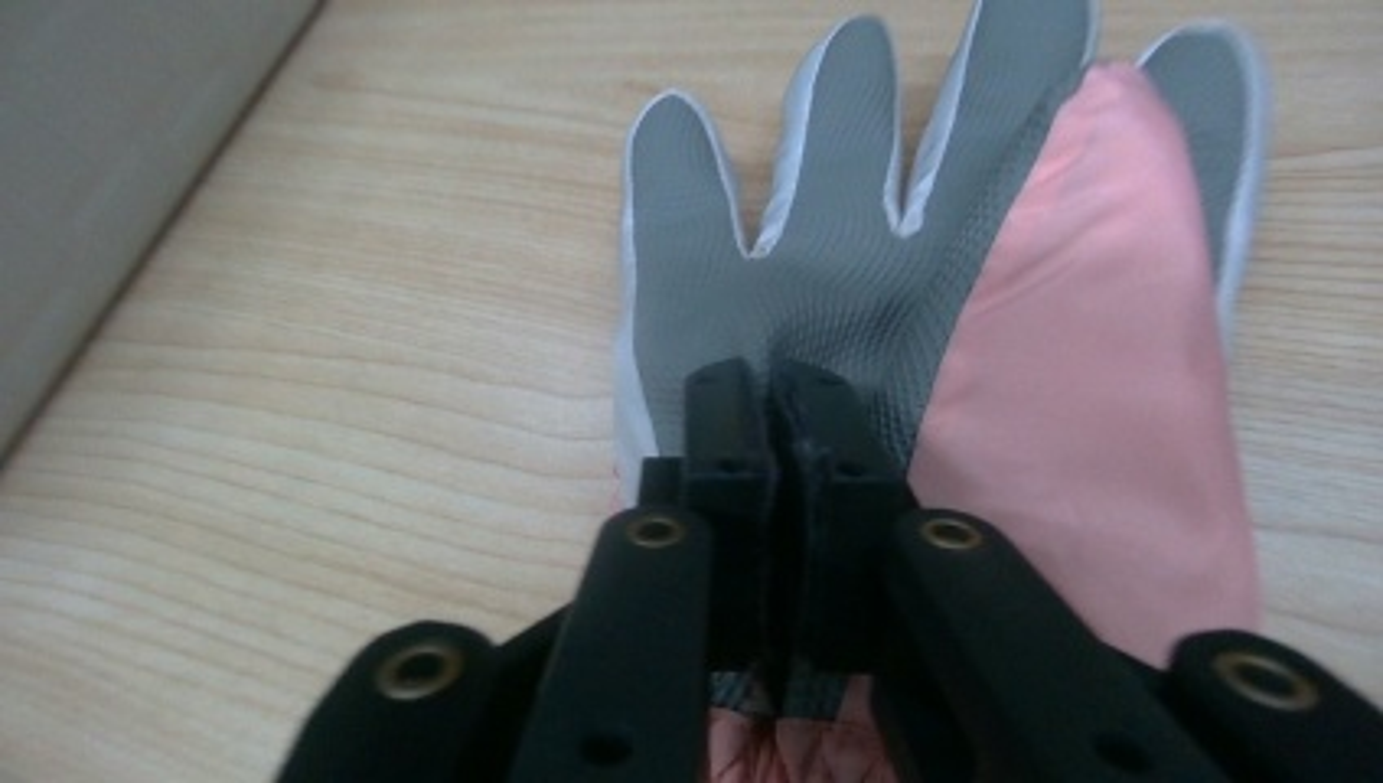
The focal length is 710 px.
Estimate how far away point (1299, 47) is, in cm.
15.9
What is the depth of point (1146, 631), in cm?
8.9
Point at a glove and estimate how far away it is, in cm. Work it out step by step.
Location: (996, 291)
Endpoints: (624, 324), (1228, 332)
Size in pixels = √((1228 - 624)² + (332 - 324)²) = 604 px
Physical size ≈ 9.5 cm
Distance = focal length × physical size / size in pixels = 710 × 9.5 / 604 = 11.2 cm
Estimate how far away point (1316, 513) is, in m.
0.118
